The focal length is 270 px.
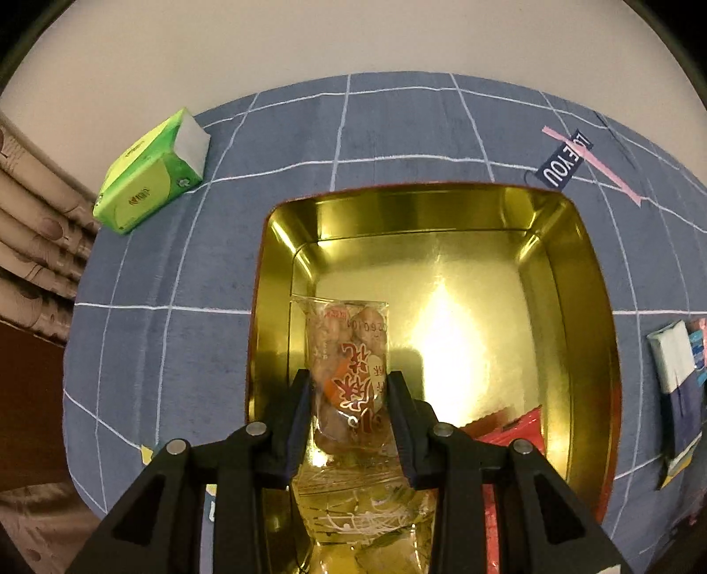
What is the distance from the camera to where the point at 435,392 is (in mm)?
140

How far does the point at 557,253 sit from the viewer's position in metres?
0.133

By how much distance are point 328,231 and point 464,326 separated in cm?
10.1

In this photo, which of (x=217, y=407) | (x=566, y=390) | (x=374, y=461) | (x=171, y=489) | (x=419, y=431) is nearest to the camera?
(x=171, y=489)

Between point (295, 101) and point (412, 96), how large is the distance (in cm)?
13.3

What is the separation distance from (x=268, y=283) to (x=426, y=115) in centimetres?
21.8

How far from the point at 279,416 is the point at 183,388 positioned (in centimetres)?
12.9

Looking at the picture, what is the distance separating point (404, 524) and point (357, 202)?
16.1 cm

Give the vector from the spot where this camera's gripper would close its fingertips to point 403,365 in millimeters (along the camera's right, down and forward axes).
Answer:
(31, -1, 17)

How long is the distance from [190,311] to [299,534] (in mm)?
177

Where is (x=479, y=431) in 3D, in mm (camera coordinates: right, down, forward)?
(74, 71, 128)

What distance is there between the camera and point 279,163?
0.213m

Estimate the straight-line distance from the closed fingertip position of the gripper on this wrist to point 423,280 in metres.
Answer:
0.073

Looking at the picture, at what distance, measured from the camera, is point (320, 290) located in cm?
16.9

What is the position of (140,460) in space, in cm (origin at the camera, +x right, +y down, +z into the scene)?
(-18.3, 13.6, 15.5)

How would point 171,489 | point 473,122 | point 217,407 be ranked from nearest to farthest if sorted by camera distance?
point 171,489, point 217,407, point 473,122

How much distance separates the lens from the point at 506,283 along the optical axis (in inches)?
5.86

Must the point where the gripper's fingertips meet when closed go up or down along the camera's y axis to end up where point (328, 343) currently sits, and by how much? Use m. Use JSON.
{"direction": "up", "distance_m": 0.019}

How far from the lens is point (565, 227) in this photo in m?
0.116

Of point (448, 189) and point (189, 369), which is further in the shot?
point (189, 369)

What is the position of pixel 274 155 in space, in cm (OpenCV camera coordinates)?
(-6.9, -13.9, 21.8)

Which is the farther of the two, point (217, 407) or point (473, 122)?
point (473, 122)

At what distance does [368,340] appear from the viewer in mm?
114

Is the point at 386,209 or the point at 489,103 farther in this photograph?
the point at 489,103

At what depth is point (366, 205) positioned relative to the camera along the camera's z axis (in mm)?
141

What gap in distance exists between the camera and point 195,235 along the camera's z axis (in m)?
0.206

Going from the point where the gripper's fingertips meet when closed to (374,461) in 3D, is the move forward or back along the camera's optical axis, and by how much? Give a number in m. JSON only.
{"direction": "back", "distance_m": 0.030}
